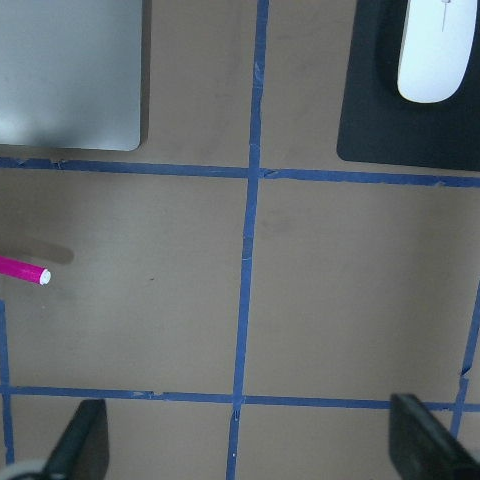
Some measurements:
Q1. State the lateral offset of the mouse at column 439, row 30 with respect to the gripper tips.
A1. Something like 18 centimeters to the right.

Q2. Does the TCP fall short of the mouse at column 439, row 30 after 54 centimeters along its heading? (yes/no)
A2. no

